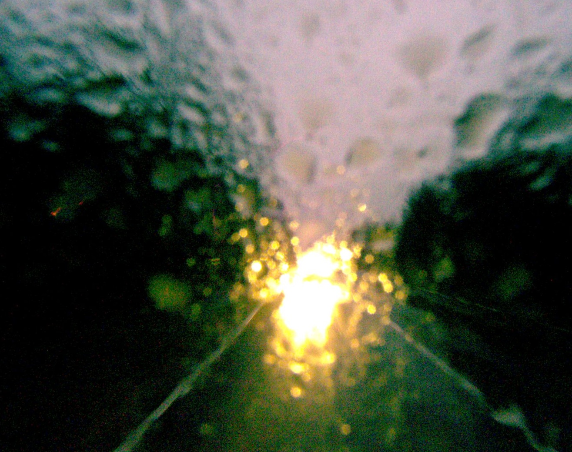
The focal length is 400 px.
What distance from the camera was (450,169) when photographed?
1023 inches

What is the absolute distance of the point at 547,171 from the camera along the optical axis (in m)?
19.9

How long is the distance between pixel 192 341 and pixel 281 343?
7.29 ft

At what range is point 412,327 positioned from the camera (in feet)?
28.0

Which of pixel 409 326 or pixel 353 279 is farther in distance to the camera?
pixel 353 279

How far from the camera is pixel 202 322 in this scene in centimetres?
1120

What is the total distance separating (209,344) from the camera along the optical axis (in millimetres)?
7872

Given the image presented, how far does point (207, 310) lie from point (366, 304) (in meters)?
5.49

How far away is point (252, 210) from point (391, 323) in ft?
152

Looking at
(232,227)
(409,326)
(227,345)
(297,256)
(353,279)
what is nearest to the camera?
(227,345)

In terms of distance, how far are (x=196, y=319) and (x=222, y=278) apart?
2362 centimetres

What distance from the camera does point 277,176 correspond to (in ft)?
89.0

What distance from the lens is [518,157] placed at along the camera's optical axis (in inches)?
964

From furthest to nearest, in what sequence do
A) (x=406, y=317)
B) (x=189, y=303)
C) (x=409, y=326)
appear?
(x=189, y=303), (x=406, y=317), (x=409, y=326)

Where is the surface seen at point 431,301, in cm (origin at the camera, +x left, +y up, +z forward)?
(-509, -265, 1340)

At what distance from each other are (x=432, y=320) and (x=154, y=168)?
1570 centimetres

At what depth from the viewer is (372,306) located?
12054mm

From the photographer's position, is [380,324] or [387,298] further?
[387,298]

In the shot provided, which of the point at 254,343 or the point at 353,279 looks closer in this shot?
the point at 254,343

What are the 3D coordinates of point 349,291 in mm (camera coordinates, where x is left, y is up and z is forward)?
(-2872, -2942, 17467)

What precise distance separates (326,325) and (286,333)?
42.2 inches

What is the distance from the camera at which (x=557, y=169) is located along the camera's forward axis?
67.9ft

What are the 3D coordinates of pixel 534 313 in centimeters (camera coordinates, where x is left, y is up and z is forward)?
(-660, -231, 1000)
